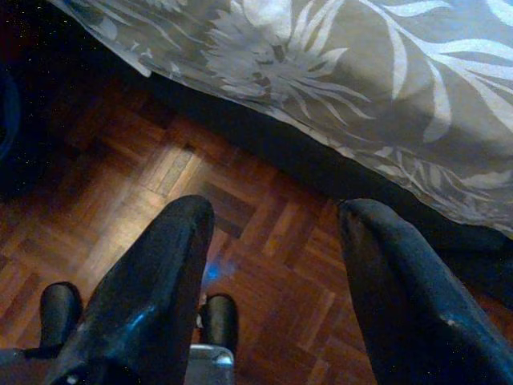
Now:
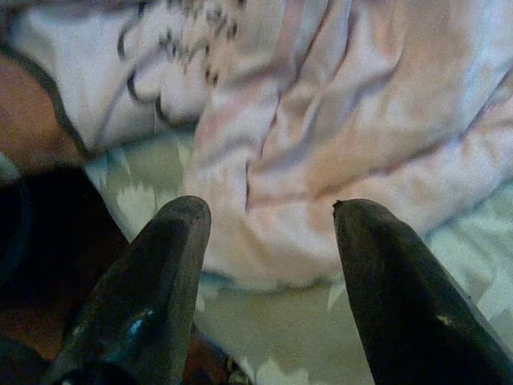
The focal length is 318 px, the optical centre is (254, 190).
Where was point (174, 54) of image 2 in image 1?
out of view
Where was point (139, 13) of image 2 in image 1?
out of view
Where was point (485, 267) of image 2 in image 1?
out of view
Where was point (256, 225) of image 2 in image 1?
out of view
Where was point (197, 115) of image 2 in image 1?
out of view
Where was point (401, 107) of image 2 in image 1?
out of view
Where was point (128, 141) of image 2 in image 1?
out of view
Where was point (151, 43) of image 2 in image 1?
out of view
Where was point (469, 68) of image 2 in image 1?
out of view
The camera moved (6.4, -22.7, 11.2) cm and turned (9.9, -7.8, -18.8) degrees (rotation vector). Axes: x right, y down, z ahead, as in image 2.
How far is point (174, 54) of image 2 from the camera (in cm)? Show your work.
Same point in image 1: out of view, so can't triangulate
Estimated depth ~ 19.1 cm
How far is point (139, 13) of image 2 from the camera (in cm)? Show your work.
Same point in image 1: out of view, so can't triangulate
Estimated depth ~ 19.9 cm
